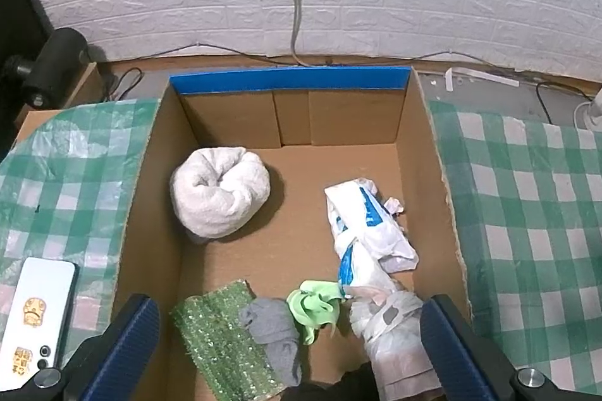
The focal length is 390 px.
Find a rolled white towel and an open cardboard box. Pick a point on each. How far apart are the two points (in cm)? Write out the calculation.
Rolled white towel: pixel (221, 193), depth ≈ 32.1 cm
Open cardboard box: pixel (158, 171), depth ≈ 31.3 cm
Offset in the image plane ≈ 5.6 cm
Depth offset = 32.1 - 31.3 = 0.8 cm
Total distance = √(offset in the image plane² + depth offset²) = √(5.6² + 0.8²) = 5.7 cm
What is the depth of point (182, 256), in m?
0.36
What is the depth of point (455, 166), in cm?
37.1
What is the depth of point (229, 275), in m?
0.35
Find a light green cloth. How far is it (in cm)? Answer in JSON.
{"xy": [316, 310], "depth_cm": 28.7}
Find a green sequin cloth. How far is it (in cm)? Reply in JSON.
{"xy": [224, 355], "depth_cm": 29.0}
